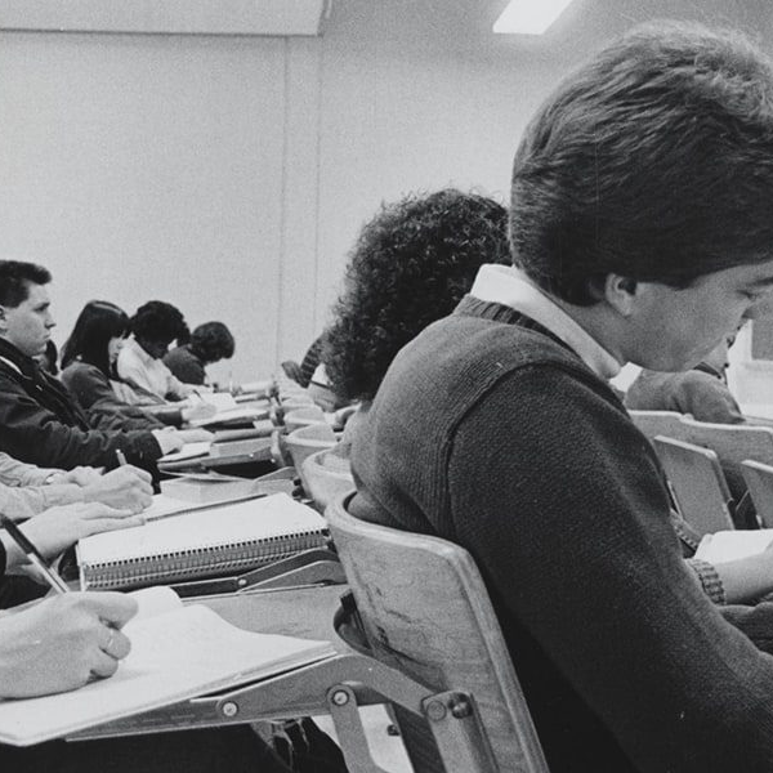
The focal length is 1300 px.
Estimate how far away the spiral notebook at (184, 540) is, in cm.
179.7
